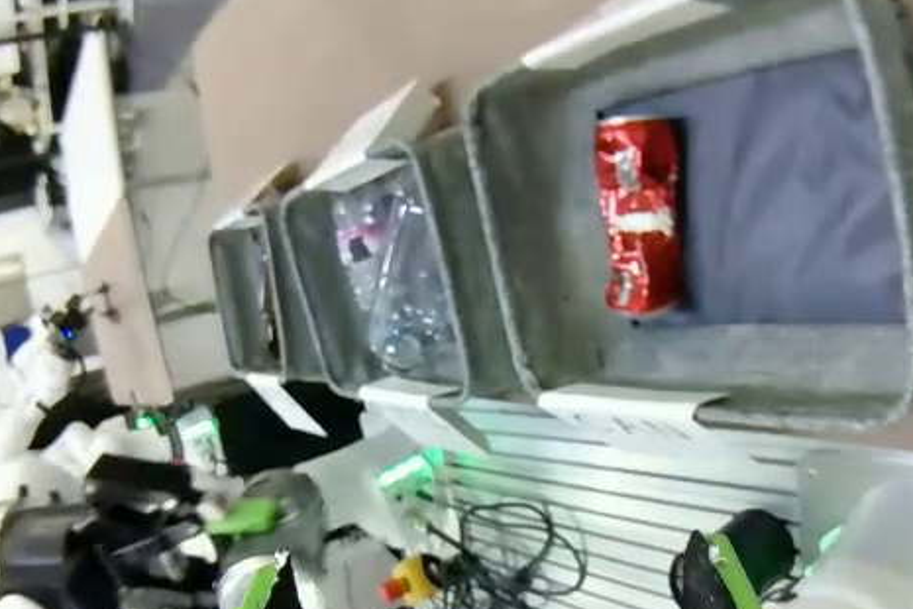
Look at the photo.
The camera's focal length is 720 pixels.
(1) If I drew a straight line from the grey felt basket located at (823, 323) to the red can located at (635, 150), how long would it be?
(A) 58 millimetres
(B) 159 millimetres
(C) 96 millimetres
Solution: (B) 159 millimetres
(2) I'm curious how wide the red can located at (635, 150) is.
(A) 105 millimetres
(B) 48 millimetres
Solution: (B) 48 millimetres
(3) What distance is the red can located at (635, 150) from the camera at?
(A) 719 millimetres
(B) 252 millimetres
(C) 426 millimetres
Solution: (C) 426 millimetres
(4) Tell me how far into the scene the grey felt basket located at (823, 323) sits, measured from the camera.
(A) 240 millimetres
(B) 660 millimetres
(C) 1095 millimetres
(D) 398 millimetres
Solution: (D) 398 millimetres
